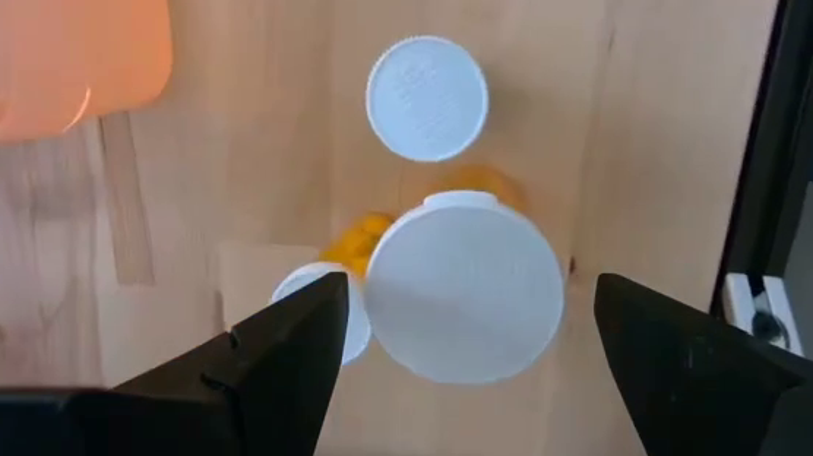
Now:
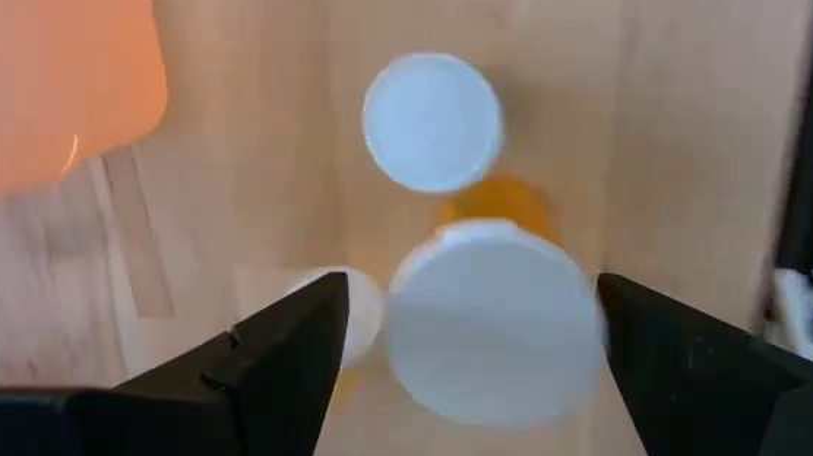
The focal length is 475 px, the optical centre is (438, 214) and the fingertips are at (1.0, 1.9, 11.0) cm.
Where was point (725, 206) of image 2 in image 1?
[686, 211]
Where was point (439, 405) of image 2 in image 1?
[415, 362]
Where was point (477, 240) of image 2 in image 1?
[460, 208]
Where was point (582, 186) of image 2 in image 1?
[556, 180]
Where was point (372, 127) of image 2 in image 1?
[374, 99]
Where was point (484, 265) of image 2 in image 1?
[465, 232]
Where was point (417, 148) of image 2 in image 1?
[414, 119]
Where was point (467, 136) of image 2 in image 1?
[459, 113]
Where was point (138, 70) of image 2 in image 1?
[146, 40]
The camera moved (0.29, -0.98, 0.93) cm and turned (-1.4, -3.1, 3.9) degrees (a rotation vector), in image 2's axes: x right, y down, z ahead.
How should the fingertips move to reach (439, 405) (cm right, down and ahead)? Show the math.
Same point in image 1: (415, 362)
Lens distortion: small
With the camera's turn undone = (415, 362) rotated by (1.4, 3.1, -3.9) degrees = (450, 350)
Shift in y = 350 − 405 = -55 px
Pixels from centre = 350 − 214 = 136 px
Depth = (focal length × move down − pixels from centre × move ahead) ÷ shift = (475 × (-0.98) − 136 × 0.93) ÷ (-55) = (-465.5 − 126.48) ÷ (-55) = -591.98 ÷ (-55) = 10.8 cm
Right of the camera = (x − centre x) × depth ÷ focal length = (439 − 438) × 10.8 ÷ 475 = 0.0 cm
Down from the camera = (y − centre y) × depth ÷ focal length = (405 − 214) × 10.8 ÷ 475 = 4.3 cm
Offset = (right, down, depth) − fingertips = (0.0, 4.3, 10.8) − (1.0, 1.9, 11.0) = (-1.0, 2.4, -0.2) cm
Between the fingers? no
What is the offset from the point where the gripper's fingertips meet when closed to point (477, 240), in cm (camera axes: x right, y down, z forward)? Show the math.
Same point in image 1: (460, 208)
Lens distortion: small
With the camera's turn undone = (460, 208) rotated by (1.4, 3.1, -3.9) degrees = (485, 194)
Shift in y = 194 − 240 = -46 px
Pixels from centre = 194 − 214 = -20 px
Depth = (focal length × move down − pixels from centre × move ahead) ÷ shift = (475 × (-0.98) − (-20) × 0.93) ÷ (-46) = (-465.5 − (-18.6)) ÷ (-46) = -446.9 ÷ (-46) = 9.7 cm
Right of the camera = (x − centre x) × depth ÷ focal length = (477 − 438) × 9.7 ÷ 475 = 0.8 cm
Down from the camera = (y − centre y) × depth ÷ focal length = (240 − 214) × 9.7 ÷ 475 = 0.5 cm
Offset = (right, down, depth) − fingertips = (0.8, 0.5, 9.7) − (1.0, 1.9, 11.0) = (-0.2, -1.4, -1.3) cm
Between the fingers? maybe
